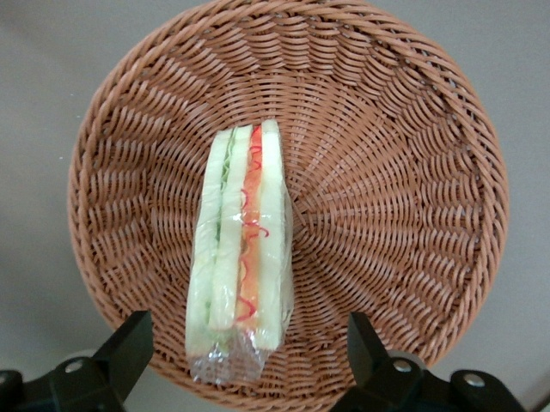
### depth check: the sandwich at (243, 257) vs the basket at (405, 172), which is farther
My answer is the basket.

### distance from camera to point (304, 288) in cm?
It's about 27.5 cm away.

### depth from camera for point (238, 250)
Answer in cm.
Close to 18.0 cm.

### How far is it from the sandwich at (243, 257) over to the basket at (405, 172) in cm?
About 14.5 cm.

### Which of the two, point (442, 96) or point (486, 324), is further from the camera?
It's point (486, 324).

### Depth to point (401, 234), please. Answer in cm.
Roughly 25.9 cm.

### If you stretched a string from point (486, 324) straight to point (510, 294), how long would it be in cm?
About 3.2 cm apart.

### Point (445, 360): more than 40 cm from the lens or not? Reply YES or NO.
NO

